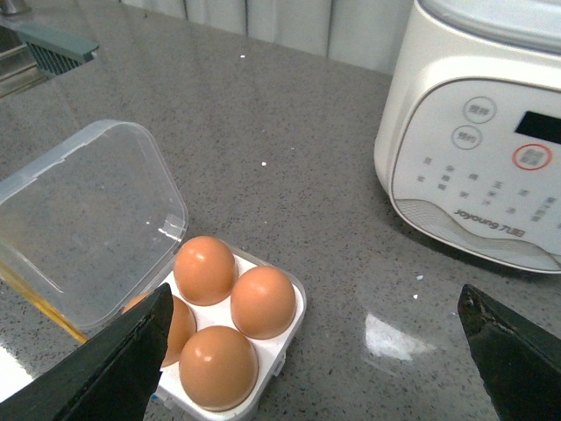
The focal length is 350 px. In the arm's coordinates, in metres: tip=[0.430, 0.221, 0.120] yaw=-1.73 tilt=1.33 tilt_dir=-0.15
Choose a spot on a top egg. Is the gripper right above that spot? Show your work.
Top egg: pixel (205, 269)
Spot straight below the gripper: below the picture
Error right in the picture ≈ -0.060 m
Error up in the picture ≈ 0.082 m
Picture right, in the arm's axes = (cos(yaw), sin(yaw)) = (cos(-1.73), sin(-1.73)) = (-0.159, -0.987)
Picture up, in the arm's axes = (-sin(yaw), cos(yaw)) = (0.987, -0.159)
Move = error right × picture right + error up × picture up = -0.060 × (-0.159, -0.987) + 0.082 × (0.987, -0.159) = (0.090, 0.046) m
Target = tip + move = (0.430, 0.221) + (0.090, 0.046) = (0.520, 0.267) m
Length of the move = √(0.090² + 0.046²) = 0.101 m
Lined up (within 0.02 m)? 0.101 ≥ 0.02, so no
